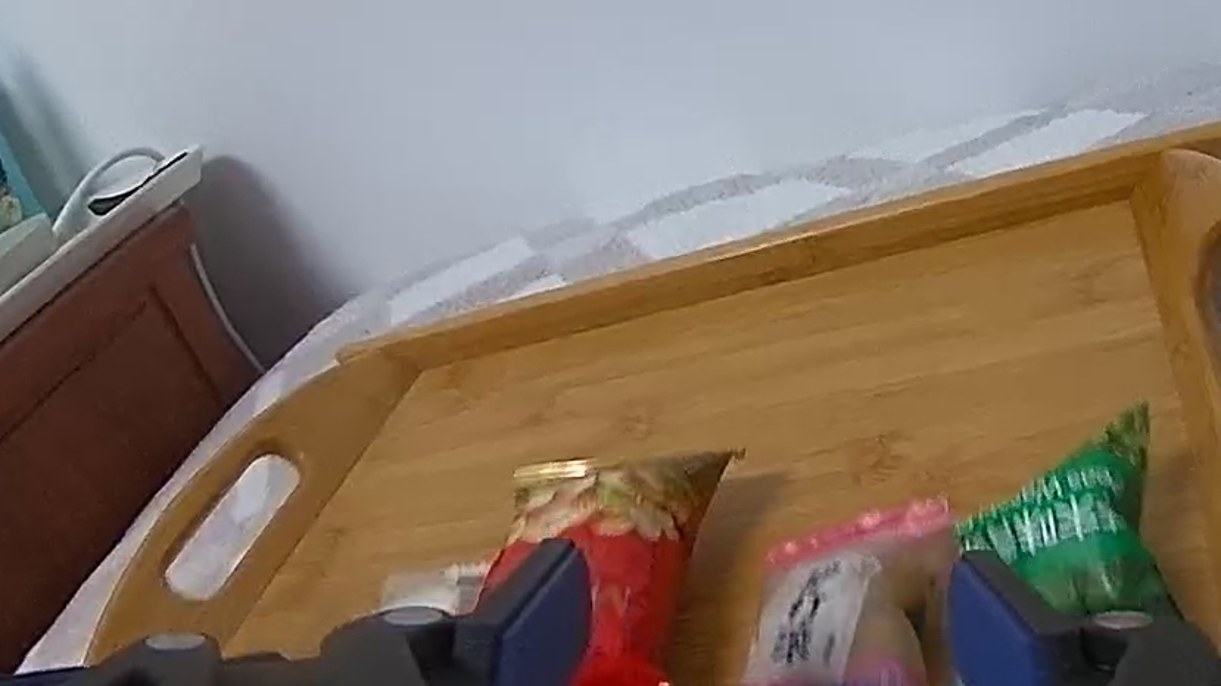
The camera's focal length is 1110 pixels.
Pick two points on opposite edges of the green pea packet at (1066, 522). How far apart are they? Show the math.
Real size ≈ 3.6 cm
Endpoints: (959, 538), (1140, 511)
Apparent size = √((1140 - 959)² + (538 - 511)²) = 183 px
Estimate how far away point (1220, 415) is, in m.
0.243
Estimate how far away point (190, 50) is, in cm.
66.9
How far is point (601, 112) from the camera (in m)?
0.645
